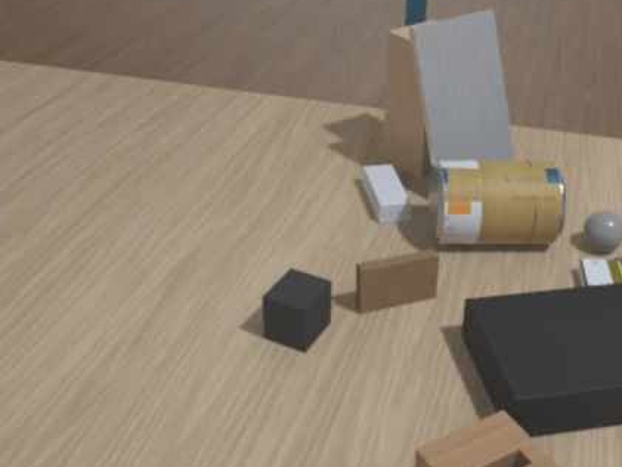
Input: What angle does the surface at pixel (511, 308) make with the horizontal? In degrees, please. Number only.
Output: 0
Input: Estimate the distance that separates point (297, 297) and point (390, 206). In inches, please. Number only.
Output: 7.3
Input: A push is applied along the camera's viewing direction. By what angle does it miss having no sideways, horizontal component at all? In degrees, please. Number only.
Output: 57
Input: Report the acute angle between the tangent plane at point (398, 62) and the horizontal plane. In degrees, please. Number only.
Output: 90
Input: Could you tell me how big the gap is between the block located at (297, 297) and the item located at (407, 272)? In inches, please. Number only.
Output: 1.0
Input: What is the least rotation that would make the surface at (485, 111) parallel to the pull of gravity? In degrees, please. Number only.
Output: 19
